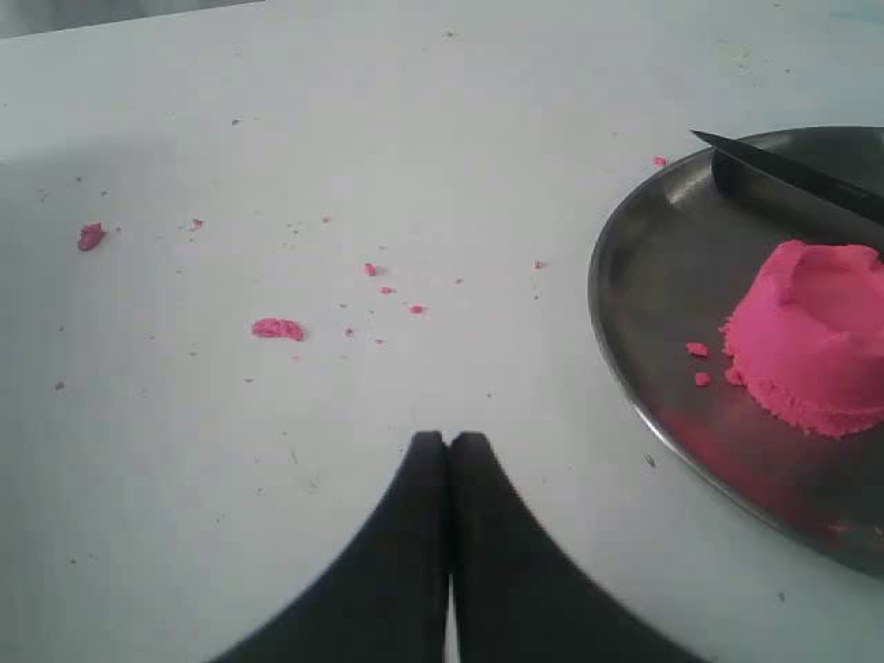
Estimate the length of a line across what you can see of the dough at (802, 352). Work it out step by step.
Physical size ≈ 7.5 cm
Opposite edges: (802, 242), (802, 430)
Size in the image = 430 - 242 = 188 px
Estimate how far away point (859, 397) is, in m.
0.249
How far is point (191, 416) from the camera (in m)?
0.300
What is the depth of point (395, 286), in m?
0.345
